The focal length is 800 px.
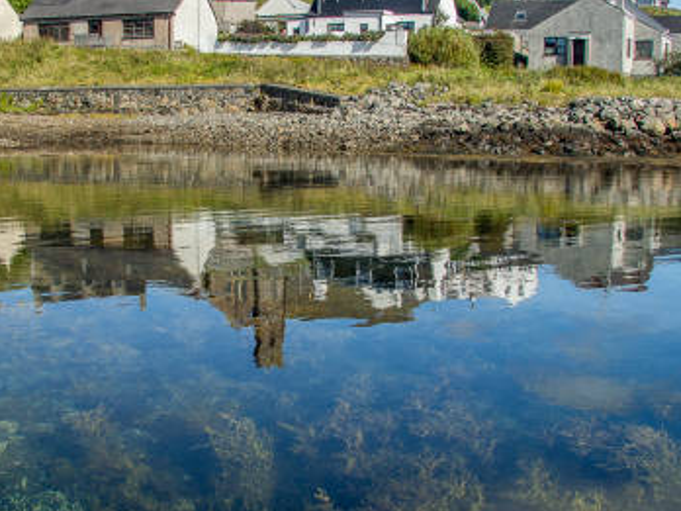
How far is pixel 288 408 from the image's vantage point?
619 cm

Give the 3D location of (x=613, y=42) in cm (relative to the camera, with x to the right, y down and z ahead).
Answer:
(1655, -1305, 5003)

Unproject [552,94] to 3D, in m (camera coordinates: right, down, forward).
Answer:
(9.25, -7.06, 35.81)

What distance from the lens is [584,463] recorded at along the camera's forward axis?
5495 millimetres

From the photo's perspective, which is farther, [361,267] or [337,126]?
[337,126]

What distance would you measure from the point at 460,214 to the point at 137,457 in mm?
11414

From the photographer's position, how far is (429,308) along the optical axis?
901cm

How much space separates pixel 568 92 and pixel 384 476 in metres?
34.2

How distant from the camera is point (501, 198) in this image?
1856 centimetres

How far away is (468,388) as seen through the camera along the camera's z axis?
670 cm

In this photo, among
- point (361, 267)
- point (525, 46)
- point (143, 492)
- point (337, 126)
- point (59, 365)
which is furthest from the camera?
point (525, 46)

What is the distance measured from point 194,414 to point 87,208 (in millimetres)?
11300

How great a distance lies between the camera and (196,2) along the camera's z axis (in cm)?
5909

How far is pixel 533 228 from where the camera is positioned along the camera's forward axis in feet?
47.2

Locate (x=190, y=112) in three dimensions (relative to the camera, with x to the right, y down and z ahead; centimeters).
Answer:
(-808, -771, 4232)

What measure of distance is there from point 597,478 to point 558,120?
1113 inches

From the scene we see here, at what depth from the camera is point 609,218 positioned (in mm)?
15708

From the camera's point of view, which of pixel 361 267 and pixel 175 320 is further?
pixel 361 267

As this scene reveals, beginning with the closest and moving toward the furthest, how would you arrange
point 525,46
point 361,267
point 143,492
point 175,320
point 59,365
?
point 143,492, point 59,365, point 175,320, point 361,267, point 525,46

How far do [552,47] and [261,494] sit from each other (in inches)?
1991

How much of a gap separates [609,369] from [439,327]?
1700 mm

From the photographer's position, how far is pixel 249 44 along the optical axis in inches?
2278

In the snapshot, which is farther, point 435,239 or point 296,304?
point 435,239
